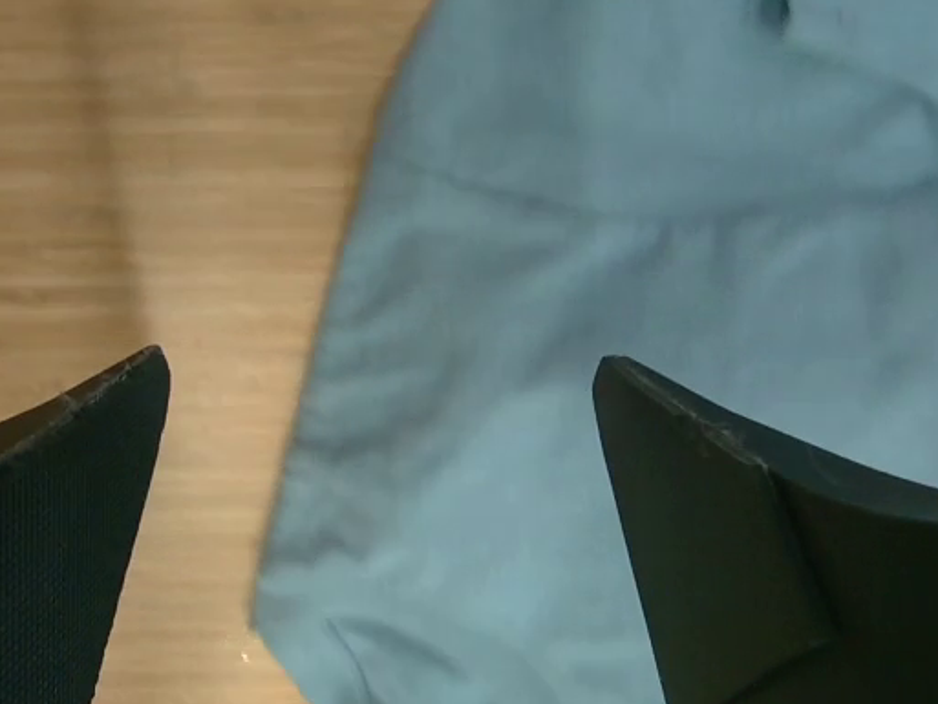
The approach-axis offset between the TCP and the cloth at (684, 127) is 99 mm.
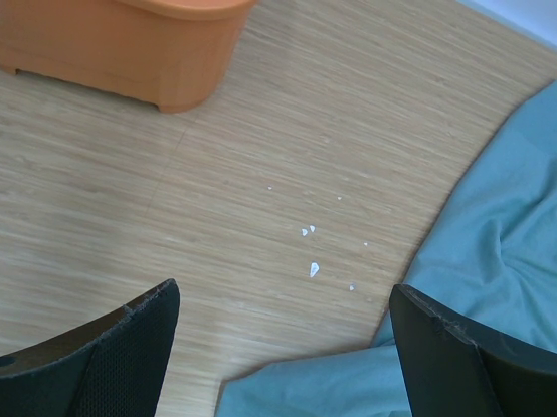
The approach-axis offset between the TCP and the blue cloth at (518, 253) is 217 mm.
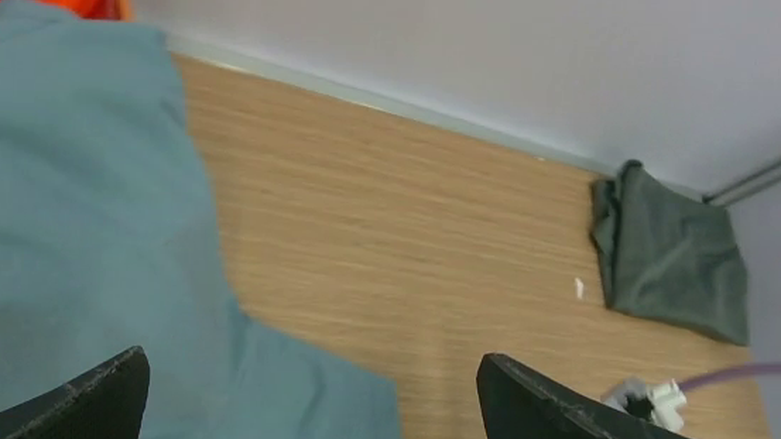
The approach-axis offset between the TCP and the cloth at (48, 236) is 166 mm.
